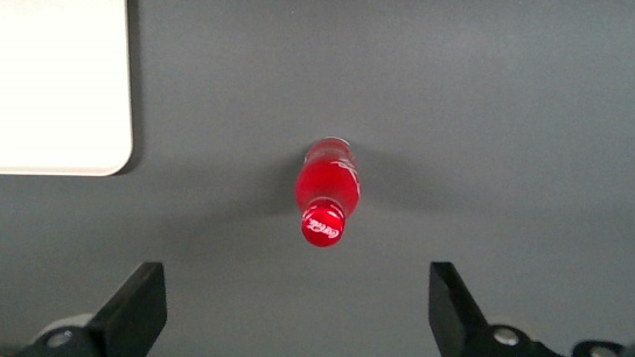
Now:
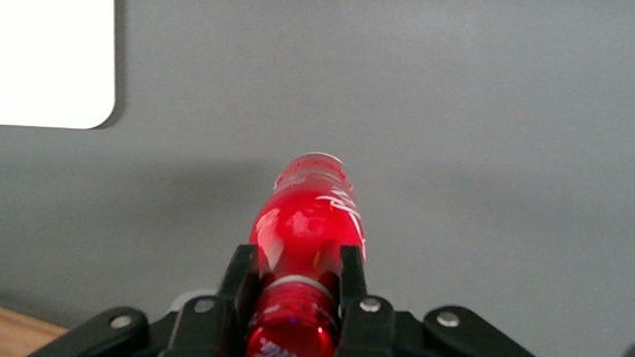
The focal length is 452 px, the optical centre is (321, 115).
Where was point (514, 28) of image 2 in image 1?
[564, 47]
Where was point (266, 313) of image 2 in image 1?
moved
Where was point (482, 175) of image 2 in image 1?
[535, 211]
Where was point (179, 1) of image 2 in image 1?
[195, 37]
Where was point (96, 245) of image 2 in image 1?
hidden
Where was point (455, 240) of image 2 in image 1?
[507, 284]
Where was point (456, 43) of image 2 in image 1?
[499, 67]
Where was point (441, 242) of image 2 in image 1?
[492, 286]
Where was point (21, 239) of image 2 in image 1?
[43, 292]
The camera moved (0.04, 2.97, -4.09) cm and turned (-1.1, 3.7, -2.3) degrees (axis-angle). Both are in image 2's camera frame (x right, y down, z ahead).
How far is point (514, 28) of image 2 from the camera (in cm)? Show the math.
Same point in image 1: (564, 47)
Lens distortion: small
Corrected for the turn = (564, 47) rotated by (1.1, -3.7, 2.3) degrees = (531, 49)
Disparity in y = 49 − 28 = 21 px
Pixels from centre = 49 − 115 = -66 px
Depth = (focal length × move down − pixels from centre × move ahead) ÷ disparity = (452 × 2.97 − (-66) × (-4.09)) ÷ 21 = (1342.44 − 269.94) ÷ 21 = 1072.5 ÷ 21 = 51.1 cm
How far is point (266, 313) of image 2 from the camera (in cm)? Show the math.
Same point in image 1: it moved, so can't triangulate
Depth ≈ 12.6 cm
